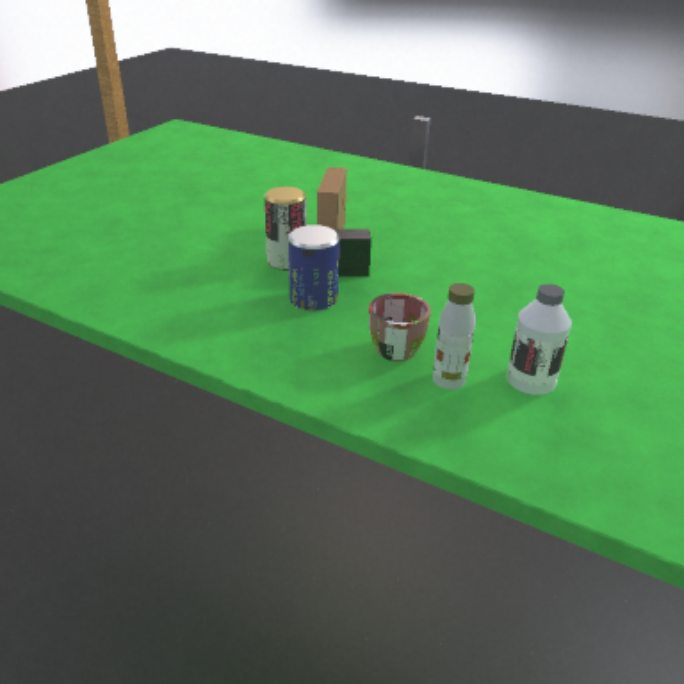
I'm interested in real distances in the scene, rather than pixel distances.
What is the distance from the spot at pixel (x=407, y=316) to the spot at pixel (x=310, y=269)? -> approximately 15.3 cm
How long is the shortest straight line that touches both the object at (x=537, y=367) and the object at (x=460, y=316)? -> approximately 5.3 cm
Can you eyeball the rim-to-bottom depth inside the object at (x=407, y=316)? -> approximately 6.5 cm
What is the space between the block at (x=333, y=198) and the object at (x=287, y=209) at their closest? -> approximately 3.6 cm
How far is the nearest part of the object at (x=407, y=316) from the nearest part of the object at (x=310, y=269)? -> approximately 9.8 cm
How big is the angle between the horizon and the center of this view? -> approximately 34 degrees
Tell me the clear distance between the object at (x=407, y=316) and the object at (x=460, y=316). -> approximately 2.8 cm
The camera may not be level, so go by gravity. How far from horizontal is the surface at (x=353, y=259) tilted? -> approximately 90 degrees
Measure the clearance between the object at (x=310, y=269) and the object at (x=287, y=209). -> approximately 6.4 cm
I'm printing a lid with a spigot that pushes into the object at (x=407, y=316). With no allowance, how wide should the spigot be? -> approximately 7.1 cm
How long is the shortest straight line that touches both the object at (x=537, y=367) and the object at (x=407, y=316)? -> approximately 10.9 cm
